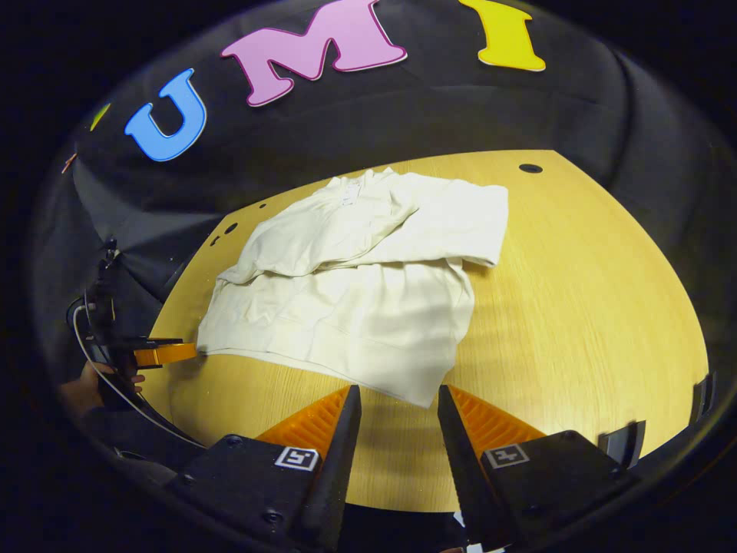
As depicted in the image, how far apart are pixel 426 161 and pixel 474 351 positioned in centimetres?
54.5

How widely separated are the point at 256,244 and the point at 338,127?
36.9cm

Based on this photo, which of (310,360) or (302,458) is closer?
(302,458)

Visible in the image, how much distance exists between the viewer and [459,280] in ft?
0.961

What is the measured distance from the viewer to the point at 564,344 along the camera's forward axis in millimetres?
191

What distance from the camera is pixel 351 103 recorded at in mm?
431

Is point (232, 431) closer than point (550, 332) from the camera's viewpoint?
No

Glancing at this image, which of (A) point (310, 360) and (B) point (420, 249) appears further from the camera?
(B) point (420, 249)

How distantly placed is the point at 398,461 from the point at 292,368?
0.178 meters

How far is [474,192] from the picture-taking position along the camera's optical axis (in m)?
0.403

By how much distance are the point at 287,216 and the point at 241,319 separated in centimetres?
31.7

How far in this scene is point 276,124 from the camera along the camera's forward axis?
467 mm

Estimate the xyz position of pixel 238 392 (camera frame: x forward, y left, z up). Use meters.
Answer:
(0.280, 0.189, -0.182)

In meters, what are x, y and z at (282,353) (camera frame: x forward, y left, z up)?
(0.298, 0.114, -0.113)

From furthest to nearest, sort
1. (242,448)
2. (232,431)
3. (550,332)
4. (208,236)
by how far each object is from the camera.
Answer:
1. (208,236)
2. (232,431)
3. (550,332)
4. (242,448)

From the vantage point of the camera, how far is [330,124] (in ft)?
1.596

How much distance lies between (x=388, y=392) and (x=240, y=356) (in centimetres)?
23.7

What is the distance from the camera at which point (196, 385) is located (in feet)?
1.026

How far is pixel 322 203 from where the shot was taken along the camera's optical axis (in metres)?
0.559

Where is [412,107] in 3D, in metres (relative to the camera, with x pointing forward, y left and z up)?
(0.436, -0.089, 0.443)

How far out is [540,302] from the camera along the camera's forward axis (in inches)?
9.26

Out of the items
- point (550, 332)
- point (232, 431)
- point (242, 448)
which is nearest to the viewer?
point (242, 448)

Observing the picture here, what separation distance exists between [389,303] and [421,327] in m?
0.058
